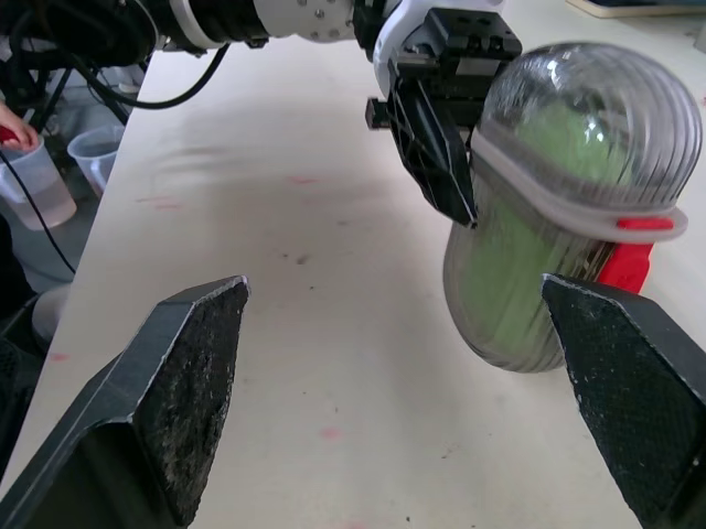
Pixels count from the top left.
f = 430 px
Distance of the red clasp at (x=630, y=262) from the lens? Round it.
Around 13 cm
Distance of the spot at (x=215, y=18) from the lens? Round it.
Around 24 cm
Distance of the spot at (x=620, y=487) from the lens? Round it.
Around 7 cm
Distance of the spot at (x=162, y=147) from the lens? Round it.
Around 35 cm
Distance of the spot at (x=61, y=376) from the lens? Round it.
Around 20 cm
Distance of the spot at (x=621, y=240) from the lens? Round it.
Around 12 cm
